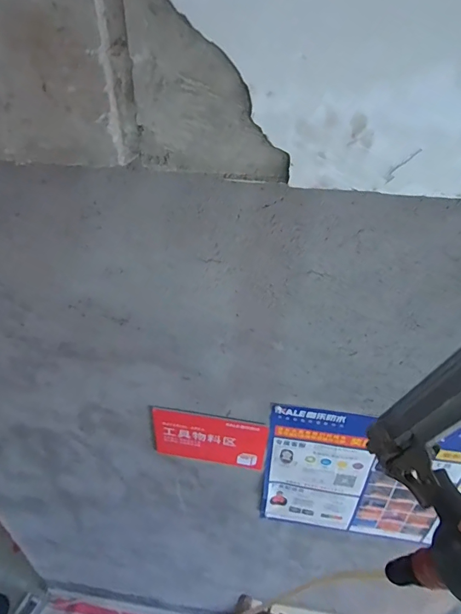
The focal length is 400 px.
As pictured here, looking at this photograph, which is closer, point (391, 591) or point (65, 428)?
point (65, 428)

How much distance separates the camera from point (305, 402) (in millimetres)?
916

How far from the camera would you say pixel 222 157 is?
495mm

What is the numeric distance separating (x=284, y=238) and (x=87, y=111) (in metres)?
0.36

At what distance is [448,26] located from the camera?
37.9 centimetres

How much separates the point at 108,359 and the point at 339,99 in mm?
755

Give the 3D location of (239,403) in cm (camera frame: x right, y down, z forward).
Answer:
(2.2, 23.4, 96.0)

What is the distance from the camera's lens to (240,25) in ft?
1.33

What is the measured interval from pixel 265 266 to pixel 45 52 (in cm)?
44.7

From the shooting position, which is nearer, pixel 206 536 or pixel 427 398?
pixel 427 398

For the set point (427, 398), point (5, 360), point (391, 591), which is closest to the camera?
point (427, 398)

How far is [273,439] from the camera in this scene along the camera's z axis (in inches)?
40.00

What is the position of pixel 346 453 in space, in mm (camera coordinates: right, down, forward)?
(295, 374, 1006)

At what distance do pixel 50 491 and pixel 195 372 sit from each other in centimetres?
84.3

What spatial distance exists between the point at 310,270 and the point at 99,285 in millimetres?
421

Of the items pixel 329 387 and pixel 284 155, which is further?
pixel 329 387

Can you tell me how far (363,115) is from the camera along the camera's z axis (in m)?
0.44

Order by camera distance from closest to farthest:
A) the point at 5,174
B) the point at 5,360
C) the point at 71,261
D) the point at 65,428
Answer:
the point at 5,174, the point at 71,261, the point at 5,360, the point at 65,428

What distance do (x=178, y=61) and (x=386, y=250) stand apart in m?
0.43

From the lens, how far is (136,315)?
847 mm

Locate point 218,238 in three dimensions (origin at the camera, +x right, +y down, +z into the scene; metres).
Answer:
(-0.021, -0.123, 0.711)

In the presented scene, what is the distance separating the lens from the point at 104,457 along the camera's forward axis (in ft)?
3.89

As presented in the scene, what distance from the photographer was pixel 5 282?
0.84m
